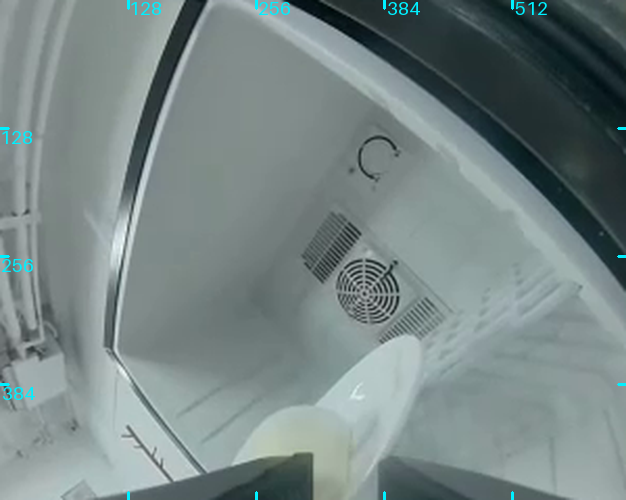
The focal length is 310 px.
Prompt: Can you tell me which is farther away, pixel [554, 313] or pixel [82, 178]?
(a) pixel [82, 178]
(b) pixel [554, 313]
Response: a

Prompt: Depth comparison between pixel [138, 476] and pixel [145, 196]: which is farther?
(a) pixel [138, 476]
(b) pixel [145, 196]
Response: a

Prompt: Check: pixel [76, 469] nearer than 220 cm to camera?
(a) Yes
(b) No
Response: b

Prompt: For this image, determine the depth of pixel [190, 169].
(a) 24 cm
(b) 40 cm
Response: a

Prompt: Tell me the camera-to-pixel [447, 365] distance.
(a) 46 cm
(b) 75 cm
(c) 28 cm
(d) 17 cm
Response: d

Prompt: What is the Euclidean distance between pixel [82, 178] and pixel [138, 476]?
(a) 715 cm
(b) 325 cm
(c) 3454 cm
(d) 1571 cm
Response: b

